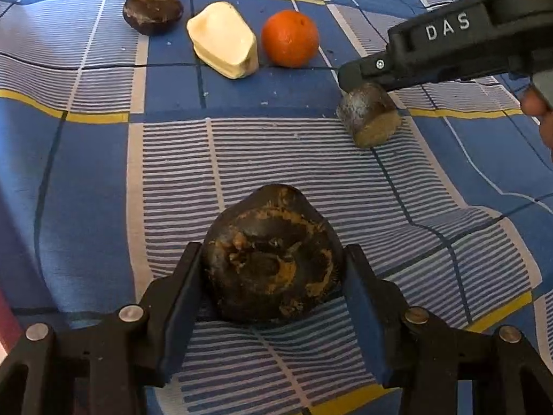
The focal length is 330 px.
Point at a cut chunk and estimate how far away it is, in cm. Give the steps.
Pixel: (368, 115)
Edge pixels: (346, 130), (393, 101)
Size in pixels = √((393 − 346)² + (130 − 101)²) = 55 px
Physical size ≈ 3.0 cm
Depth = focal length × physical size ÷ size in pixels = 330 × 3.0 ÷ 55 = 18.0 cm
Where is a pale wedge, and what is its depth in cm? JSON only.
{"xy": [223, 47], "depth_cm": 18.4}
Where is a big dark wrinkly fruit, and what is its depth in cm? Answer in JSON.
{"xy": [272, 251], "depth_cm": 9.6}
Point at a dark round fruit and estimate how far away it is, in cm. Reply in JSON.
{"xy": [153, 12], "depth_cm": 20.0}
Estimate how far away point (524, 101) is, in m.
0.12
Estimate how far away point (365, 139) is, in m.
0.18
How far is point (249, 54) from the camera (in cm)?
18.1
